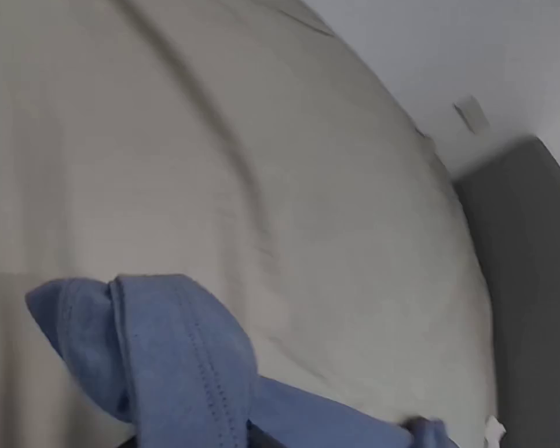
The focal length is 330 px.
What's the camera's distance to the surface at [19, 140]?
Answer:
19.2 centimetres
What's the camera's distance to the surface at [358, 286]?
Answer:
41.5 centimetres
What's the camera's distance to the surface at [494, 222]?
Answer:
120.0 centimetres
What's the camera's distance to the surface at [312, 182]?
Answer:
44.9 centimetres
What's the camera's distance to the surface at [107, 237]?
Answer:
21.2 centimetres
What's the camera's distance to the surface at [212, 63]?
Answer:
43.2 centimetres
